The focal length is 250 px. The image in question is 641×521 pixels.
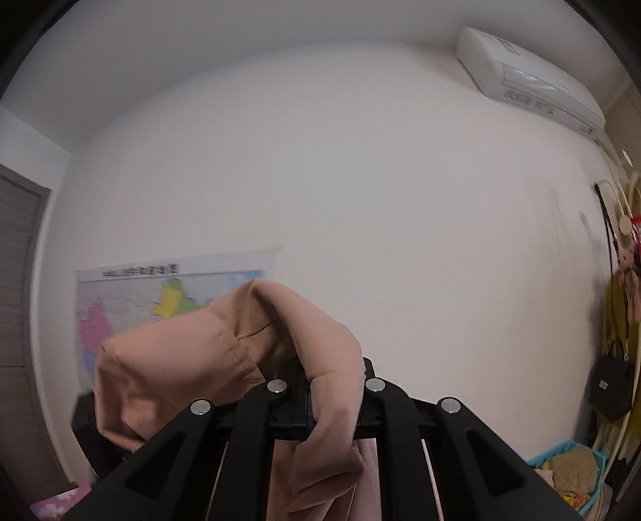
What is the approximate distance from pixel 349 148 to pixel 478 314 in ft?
1.744

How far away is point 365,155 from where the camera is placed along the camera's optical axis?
1.941ft

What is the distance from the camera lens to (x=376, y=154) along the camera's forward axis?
590mm

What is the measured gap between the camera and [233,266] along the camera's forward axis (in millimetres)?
560

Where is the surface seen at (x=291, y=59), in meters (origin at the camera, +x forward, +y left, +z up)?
(0.729, 0.123, 0.859)

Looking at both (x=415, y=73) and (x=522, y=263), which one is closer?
(x=522, y=263)

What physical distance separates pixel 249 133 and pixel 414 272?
24.24 inches

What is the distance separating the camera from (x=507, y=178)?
21.39 inches

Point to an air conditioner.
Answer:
(529, 76)

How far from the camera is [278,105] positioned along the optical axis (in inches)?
26.22

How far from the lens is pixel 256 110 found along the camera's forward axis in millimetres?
672

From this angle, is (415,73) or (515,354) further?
(415,73)

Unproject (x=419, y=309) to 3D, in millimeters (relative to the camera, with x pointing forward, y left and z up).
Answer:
(504, -214, -84)

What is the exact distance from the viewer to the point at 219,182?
621 mm

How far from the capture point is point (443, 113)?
23.87 inches

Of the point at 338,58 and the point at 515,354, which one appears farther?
the point at 338,58

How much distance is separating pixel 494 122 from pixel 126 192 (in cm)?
136.6

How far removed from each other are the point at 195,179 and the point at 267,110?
12.65 inches
